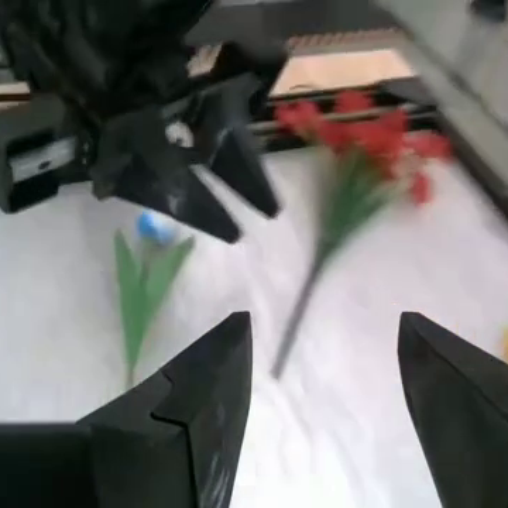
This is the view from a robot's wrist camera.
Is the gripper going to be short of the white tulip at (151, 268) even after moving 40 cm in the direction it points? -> No
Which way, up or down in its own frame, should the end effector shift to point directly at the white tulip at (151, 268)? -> Down
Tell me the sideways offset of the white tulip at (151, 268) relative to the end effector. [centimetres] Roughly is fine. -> 11 cm to the left
